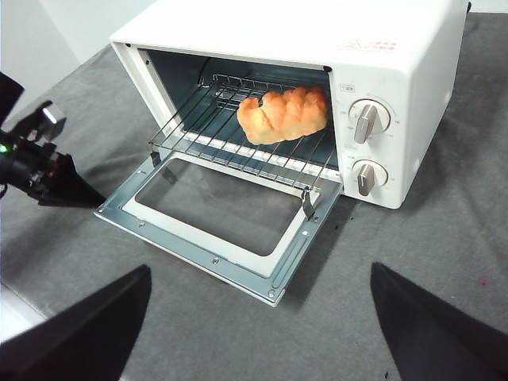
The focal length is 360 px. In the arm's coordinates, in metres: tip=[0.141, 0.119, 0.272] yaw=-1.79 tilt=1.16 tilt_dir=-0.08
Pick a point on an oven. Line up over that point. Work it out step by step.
Oven: at (317, 32)
Going straight down, the gripper lands: below the picture
Offset right in the picture ≈ 0.040 m
Offset up in the picture ≈ 0.266 m
Picture right, in the arm's axes = (cos(yaw), sin(yaw)) = (cos(-1.79), sin(-1.79)) = (-0.217, -0.976)
Picture up, in the arm's axes = (-sin(yaw), cos(yaw)) = (0.976, -0.217)
Move = offset right × picture right + offset up × picture up = 0.040 × (-0.217, -0.976) + 0.266 × (0.976, -0.217) = (0.251, -0.097) m
New position = tip + move = (0.141, 0.119) + (0.251, -0.097) = (0.392, 0.022) m
Distance to move = √(0.251² + (-0.097)²) = 0.269 m
Lined up already (within 0.02 m)? 0.269 ≥ 0.02, so no
